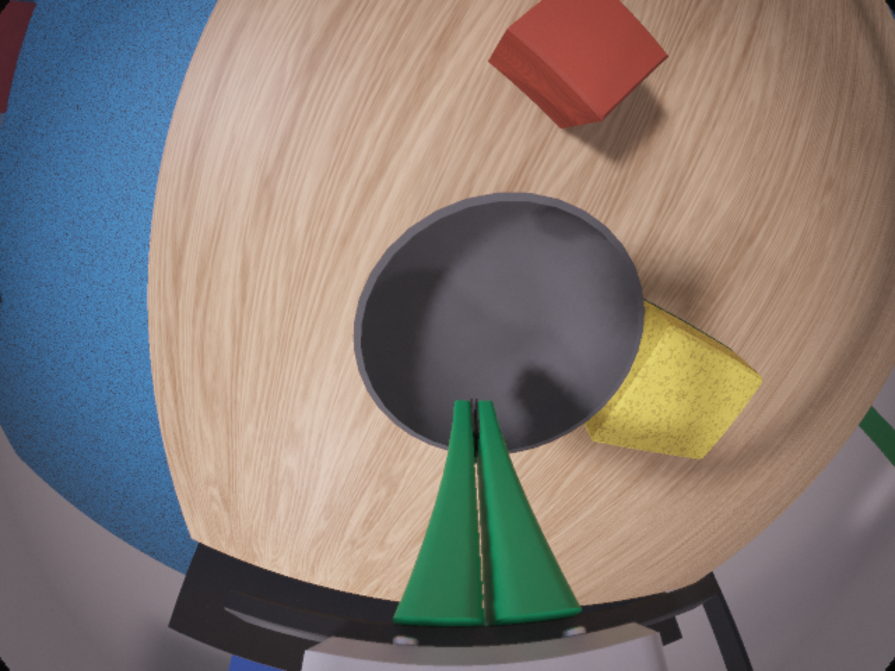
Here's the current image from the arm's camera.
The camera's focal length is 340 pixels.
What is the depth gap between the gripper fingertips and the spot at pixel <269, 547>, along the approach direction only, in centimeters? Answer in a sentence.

The gripper's remaining advance to be level with the spot at pixel <269, 547> is 3.8 cm.

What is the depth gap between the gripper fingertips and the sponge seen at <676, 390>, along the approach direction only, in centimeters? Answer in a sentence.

The gripper's remaining advance to be level with the sponge seen at <676, 390> is 2.2 cm.

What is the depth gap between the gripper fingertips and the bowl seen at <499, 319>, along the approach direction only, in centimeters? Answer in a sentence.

The gripper's remaining advance to be level with the bowl seen at <499, 319> is 5.3 cm.

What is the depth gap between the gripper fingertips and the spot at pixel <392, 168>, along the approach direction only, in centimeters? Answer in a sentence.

The gripper's remaining advance to be level with the spot at pixel <392, 168> is 5.7 cm.

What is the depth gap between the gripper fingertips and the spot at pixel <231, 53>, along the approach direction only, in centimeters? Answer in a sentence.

The gripper's remaining advance to be level with the spot at pixel <231, 53> is 5.6 cm.

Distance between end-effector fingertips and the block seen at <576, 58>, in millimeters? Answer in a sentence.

Distance from the claw tips to the block seen at <576, 58> is estimated at 130 mm.

